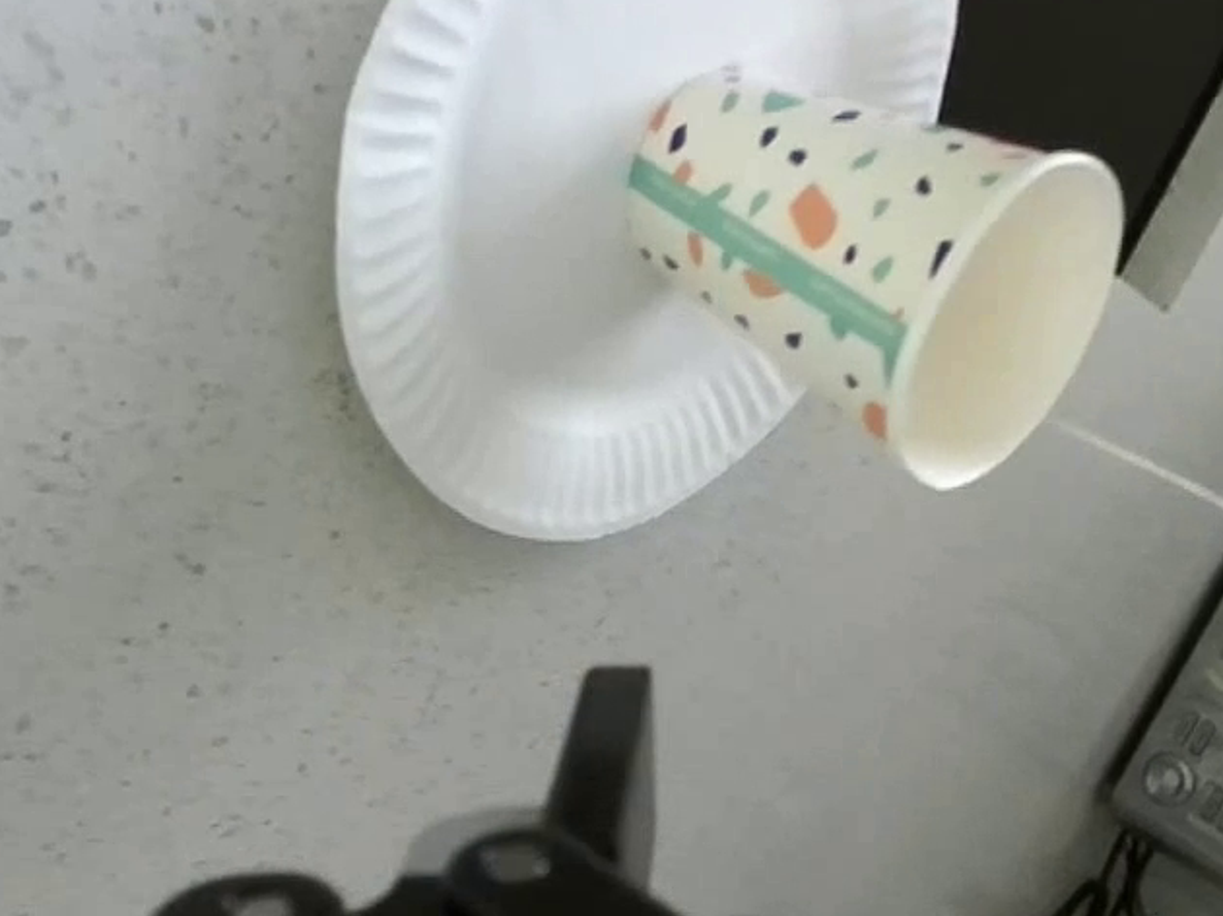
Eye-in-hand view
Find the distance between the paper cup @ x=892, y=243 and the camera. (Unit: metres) approximately 0.329 m
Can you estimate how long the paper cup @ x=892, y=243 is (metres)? approximately 0.128 m
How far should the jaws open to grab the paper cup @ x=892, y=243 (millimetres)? approximately 71 mm
